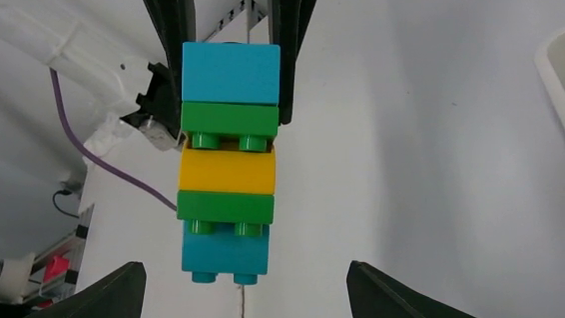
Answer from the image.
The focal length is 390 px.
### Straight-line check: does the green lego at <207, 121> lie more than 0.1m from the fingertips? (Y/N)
N

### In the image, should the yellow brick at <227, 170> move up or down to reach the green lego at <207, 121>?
up

